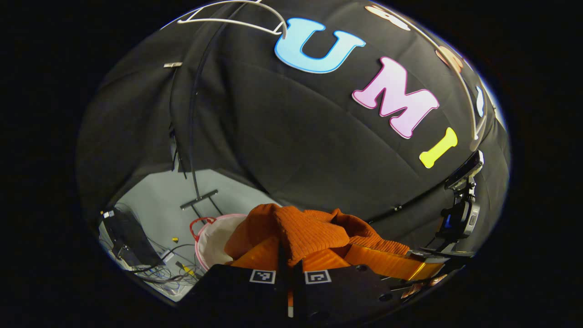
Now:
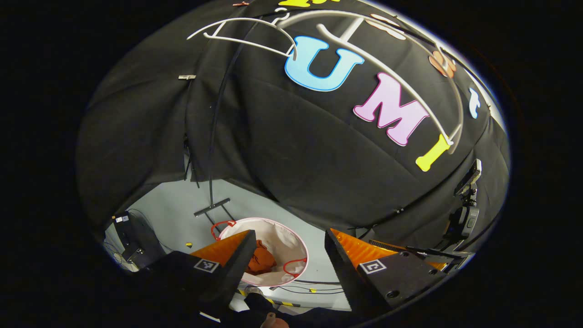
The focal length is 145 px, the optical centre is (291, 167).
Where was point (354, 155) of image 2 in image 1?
[352, 145]
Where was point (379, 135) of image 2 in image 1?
[380, 125]
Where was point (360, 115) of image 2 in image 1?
[359, 100]
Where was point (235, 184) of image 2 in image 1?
[224, 174]
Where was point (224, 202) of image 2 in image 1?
[211, 194]
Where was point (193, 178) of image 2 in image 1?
[181, 168]
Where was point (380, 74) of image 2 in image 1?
[384, 59]
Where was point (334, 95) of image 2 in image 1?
[331, 78]
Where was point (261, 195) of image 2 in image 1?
[251, 186]
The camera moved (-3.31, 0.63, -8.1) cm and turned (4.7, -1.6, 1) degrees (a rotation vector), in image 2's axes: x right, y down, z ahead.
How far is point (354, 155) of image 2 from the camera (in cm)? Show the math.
In image 1: (352, 145)
Lens distortion: small
With the camera's turn undone = (352, 145) rotated by (-4.7, 1.6, -1) degrees = (356, 156)
Disparity in x = 356 - 354 = 2 px, too small to triangulate
Estimated depth: about 68.2 cm
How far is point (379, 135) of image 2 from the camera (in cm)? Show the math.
In image 1: (380, 125)
Lens distortion: too large to triangulate
Estimated depth: about 59.3 cm
